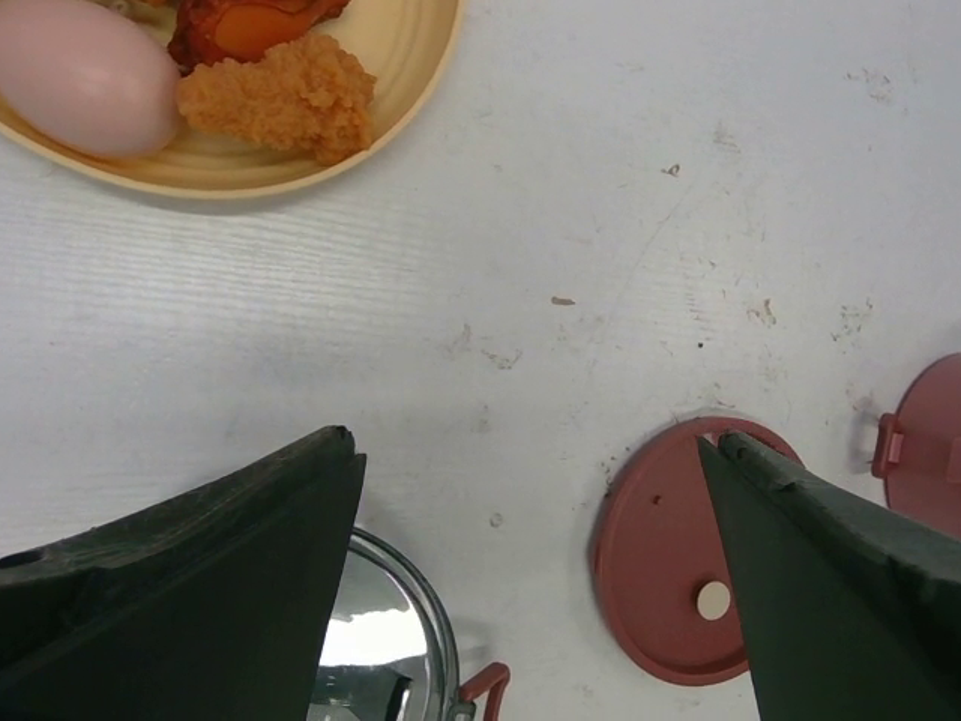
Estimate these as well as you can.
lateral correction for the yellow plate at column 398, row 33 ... Left
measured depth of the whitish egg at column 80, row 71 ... 7.9 in
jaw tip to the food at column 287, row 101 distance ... 6.3 in
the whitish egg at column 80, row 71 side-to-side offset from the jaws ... Left: 5.8 in
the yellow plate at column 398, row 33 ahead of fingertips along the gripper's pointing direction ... 7.8 in
